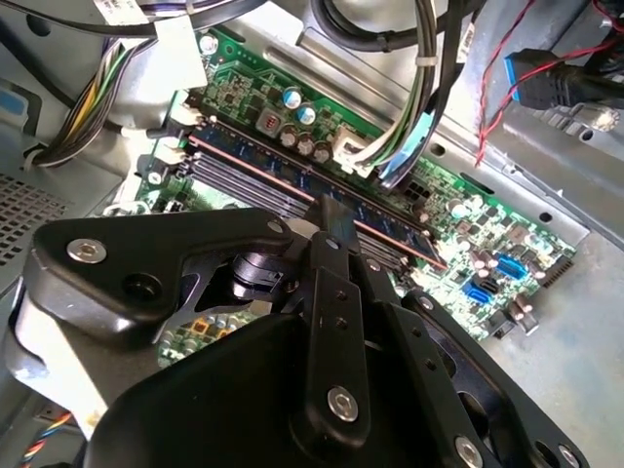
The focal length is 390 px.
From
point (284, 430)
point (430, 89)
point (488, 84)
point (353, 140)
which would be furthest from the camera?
point (488, 84)

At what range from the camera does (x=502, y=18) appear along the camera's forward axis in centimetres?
17.7

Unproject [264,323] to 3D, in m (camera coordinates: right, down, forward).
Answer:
(-0.010, 0.019, 0.083)

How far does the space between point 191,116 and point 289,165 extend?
0.048m

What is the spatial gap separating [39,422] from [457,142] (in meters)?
0.296

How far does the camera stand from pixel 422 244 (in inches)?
7.76

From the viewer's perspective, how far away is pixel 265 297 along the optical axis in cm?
11.0

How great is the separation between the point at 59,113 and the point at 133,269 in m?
0.167

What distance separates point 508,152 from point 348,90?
83mm

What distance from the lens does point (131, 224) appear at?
0.083 m

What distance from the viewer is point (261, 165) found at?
16.7cm

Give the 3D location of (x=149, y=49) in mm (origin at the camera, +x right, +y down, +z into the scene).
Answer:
(-75, -86, 179)

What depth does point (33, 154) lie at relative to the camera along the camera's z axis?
0.593 feet

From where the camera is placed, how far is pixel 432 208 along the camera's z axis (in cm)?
21.6

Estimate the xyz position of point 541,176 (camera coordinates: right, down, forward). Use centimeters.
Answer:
(9.6, -2.3, 15.9)

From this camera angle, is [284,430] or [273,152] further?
[273,152]

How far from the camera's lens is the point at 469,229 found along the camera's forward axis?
223 mm

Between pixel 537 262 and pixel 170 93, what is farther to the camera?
pixel 537 262

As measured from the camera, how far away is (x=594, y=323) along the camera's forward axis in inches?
8.37

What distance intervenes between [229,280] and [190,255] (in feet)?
0.080

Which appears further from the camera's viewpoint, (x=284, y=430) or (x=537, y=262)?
(x=537, y=262)

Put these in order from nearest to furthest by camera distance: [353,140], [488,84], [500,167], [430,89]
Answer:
[430,89] < [353,140] < [488,84] < [500,167]

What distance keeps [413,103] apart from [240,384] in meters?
0.109
